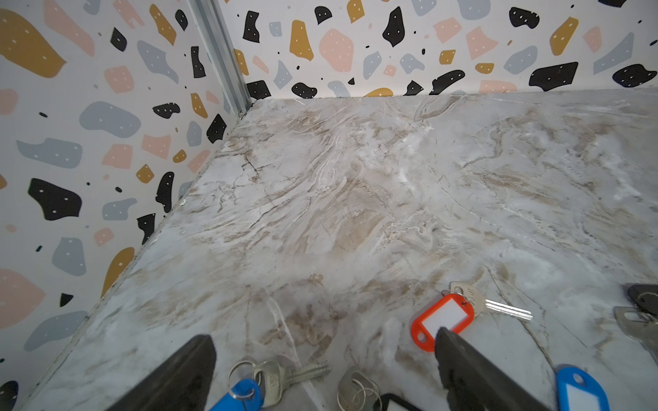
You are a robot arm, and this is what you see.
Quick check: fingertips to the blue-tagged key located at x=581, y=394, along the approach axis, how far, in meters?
I'd say 0.012 m.
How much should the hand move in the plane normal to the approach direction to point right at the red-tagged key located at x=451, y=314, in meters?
Move 0.090 m right and 0.047 m down.
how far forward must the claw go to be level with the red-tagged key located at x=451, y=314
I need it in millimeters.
About 55 mm.
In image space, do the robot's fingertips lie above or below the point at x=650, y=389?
The robot's fingertips appear above the point at x=650, y=389 in the photo.
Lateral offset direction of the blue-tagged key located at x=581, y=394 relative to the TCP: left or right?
Pretty sure it's right.
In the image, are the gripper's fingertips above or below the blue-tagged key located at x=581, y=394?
The gripper's fingertips appear above the blue-tagged key located at x=581, y=394 in the image.
